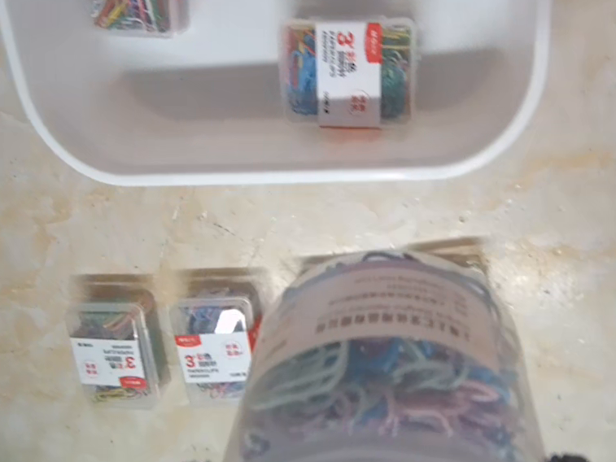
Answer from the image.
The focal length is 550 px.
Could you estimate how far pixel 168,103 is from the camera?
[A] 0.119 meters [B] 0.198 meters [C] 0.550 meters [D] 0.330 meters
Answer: D
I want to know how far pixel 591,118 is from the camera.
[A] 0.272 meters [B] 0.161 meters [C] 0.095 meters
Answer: A
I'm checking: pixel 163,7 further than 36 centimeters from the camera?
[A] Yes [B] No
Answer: B
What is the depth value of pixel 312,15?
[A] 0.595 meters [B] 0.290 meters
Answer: B
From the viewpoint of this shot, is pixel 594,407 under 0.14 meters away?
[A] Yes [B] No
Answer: B
